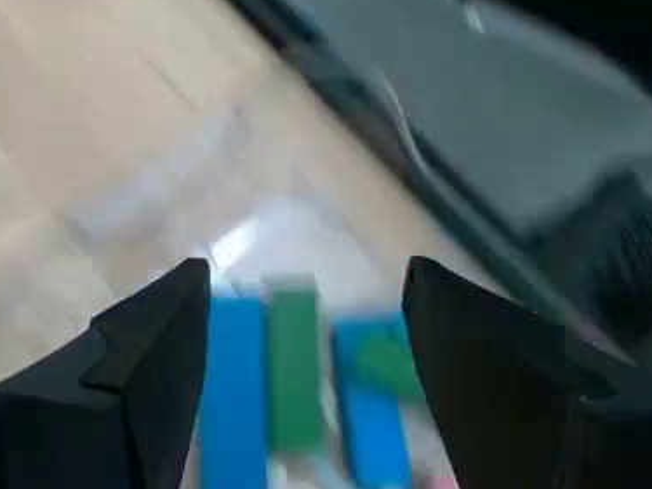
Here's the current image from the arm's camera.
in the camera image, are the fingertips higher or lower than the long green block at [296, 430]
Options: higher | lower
higher
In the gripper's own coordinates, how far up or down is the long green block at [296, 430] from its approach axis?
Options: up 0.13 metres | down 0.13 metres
down 0.13 metres
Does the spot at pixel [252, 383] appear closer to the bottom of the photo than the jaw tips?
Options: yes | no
yes
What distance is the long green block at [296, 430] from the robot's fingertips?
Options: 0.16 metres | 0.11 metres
0.16 metres
